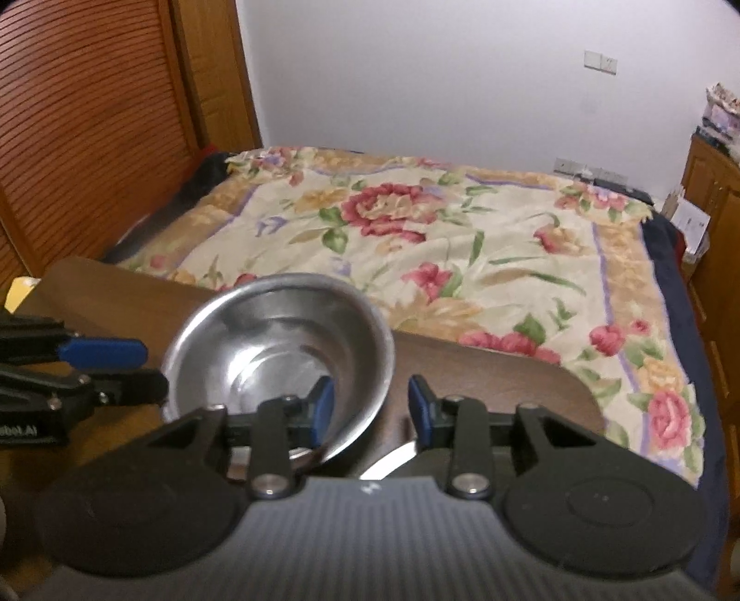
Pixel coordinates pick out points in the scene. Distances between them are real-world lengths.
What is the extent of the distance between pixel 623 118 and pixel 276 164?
5.383 ft

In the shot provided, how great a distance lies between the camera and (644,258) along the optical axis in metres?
0.66

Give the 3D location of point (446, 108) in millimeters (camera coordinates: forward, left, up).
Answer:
(1552, -389, 1008)

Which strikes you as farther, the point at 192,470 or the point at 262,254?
the point at 262,254

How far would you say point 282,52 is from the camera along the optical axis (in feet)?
5.19

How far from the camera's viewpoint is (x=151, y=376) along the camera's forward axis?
147 mm

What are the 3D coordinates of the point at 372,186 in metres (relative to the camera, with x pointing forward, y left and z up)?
(0.982, -0.002, 0.346)

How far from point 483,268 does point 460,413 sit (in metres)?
0.65

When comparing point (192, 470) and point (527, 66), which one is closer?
point (192, 470)

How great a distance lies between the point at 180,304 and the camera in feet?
0.88

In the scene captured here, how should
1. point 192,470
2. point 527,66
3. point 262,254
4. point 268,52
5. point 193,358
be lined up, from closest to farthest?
point 192,470 < point 193,358 < point 262,254 < point 527,66 < point 268,52

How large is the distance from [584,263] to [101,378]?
830 mm

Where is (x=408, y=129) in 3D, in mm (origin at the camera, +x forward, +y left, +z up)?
(1713, -202, 954)

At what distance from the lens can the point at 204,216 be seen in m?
0.90

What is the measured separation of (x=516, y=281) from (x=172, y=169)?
1107mm

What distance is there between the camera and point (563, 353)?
521mm

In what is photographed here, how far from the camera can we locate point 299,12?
1.37m

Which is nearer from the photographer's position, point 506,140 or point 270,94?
point 506,140

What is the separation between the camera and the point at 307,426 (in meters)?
0.10

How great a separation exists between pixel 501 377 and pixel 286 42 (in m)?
2.14

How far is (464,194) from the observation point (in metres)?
0.92

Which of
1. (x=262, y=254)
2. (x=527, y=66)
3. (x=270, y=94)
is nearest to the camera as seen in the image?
(x=262, y=254)

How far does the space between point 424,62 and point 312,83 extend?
67.9cm
